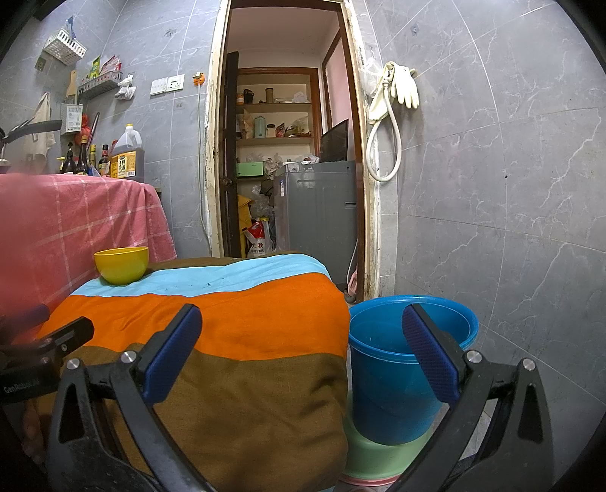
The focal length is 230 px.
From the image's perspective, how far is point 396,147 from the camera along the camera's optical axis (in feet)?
2.991

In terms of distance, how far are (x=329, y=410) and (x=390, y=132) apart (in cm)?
109.4

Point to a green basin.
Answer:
(374, 457)

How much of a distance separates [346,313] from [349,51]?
51.23 inches

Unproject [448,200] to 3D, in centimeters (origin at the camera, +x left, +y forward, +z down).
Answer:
(-51.6, 67.1, -13.9)

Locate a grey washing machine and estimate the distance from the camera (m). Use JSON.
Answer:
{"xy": [318, 204], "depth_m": 1.349}

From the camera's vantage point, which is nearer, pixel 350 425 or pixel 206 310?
pixel 206 310

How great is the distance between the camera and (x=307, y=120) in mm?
2132

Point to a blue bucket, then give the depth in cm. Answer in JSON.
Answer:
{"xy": [401, 363], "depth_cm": 26.5}

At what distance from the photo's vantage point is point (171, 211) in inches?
34.51

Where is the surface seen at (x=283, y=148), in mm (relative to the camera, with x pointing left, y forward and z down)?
(147, 2178, -911)

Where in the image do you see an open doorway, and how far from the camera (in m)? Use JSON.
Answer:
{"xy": [287, 151], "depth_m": 2.189}

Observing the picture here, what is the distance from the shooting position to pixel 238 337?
22.8cm

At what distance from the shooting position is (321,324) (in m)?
0.252

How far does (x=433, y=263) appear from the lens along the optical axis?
2.569 feet

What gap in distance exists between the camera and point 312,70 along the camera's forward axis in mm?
1949

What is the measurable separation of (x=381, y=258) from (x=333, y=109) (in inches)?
58.85

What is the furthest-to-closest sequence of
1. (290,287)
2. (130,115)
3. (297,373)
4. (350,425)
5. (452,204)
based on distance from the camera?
(130,115), (452,204), (350,425), (290,287), (297,373)

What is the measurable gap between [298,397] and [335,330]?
0.309 ft

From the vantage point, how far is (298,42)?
1.650m

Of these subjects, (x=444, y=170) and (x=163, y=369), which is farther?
(x=444, y=170)
